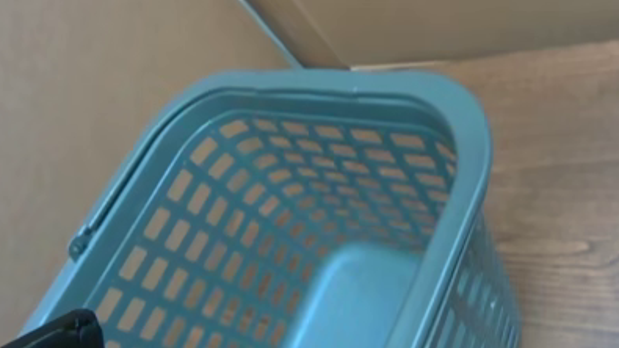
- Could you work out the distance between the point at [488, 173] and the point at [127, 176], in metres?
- 0.297 metres.
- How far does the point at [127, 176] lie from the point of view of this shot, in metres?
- 0.426 metres.
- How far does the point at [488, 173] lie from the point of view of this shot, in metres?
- 0.239 metres.
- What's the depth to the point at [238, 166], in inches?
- 19.0 inches.
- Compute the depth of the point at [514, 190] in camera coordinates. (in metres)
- 0.528 metres.
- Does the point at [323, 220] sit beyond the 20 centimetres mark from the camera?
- Yes.
